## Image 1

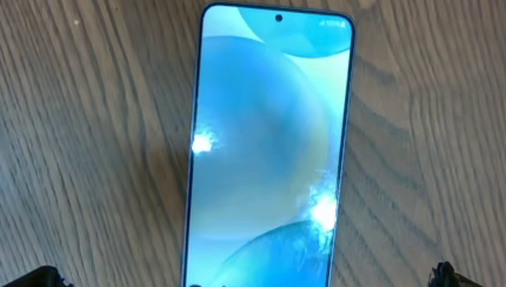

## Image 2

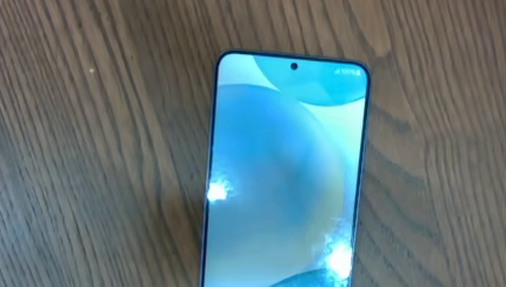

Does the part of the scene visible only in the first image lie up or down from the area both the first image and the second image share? down
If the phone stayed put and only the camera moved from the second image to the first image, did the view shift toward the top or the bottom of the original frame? the bottom
